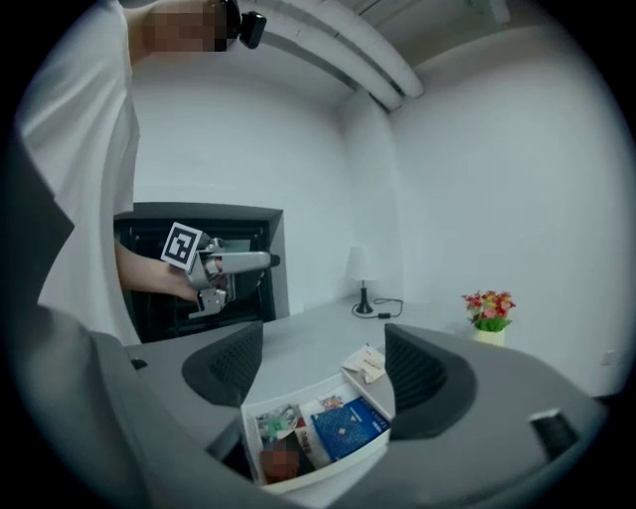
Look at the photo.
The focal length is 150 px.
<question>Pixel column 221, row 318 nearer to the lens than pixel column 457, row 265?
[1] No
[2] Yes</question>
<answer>1</answer>
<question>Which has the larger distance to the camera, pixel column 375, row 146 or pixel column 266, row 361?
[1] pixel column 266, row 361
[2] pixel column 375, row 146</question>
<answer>2</answer>
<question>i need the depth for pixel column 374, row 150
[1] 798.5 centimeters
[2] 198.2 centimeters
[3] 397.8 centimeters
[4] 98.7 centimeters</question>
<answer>4</answer>
